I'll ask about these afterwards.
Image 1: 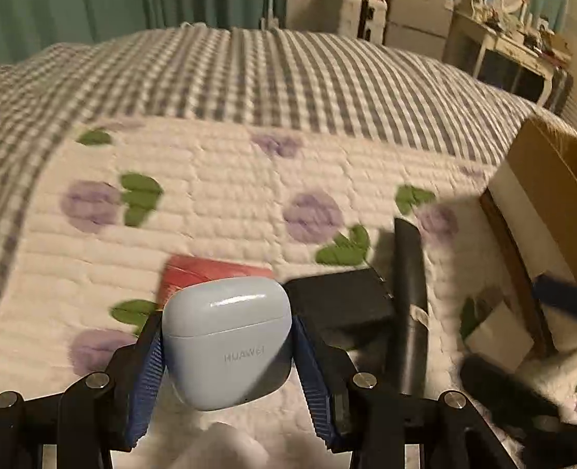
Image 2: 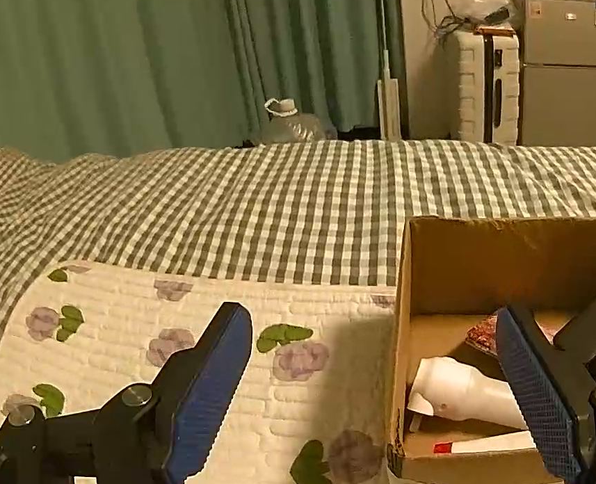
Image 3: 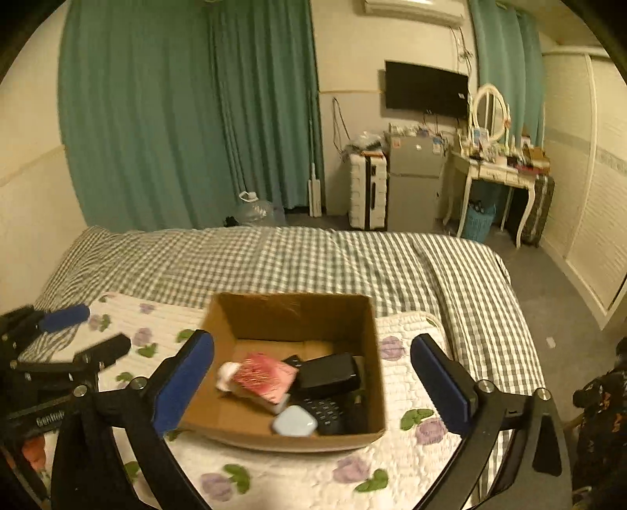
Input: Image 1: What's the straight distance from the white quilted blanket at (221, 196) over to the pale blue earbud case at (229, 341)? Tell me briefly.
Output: Roughly 14.7 centimetres in a straight line.
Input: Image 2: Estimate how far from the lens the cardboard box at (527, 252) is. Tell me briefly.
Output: Approximately 30.9 centimetres.
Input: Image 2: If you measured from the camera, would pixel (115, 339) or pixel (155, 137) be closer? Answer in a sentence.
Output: Pixel (115, 339) is in front.
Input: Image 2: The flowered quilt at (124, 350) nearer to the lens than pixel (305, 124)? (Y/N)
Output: Y
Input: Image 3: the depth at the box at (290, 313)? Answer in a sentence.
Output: It's 34.7 centimetres away.
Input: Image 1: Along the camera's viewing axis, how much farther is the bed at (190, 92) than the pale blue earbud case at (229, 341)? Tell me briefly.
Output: Around 17.9 centimetres, I think.
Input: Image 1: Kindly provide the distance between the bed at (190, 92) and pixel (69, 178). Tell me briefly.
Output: 14.8 centimetres
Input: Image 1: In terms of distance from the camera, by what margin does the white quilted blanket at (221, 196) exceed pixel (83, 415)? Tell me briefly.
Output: About 17.7 centimetres.
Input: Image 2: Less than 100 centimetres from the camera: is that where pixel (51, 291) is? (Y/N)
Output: Y
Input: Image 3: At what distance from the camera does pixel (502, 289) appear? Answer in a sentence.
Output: I'd estimate 40.3 centimetres.
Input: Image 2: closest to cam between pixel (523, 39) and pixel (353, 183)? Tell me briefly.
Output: pixel (353, 183)
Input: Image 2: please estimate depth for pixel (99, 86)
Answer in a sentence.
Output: The camera is 129.8 centimetres from pixel (99, 86).
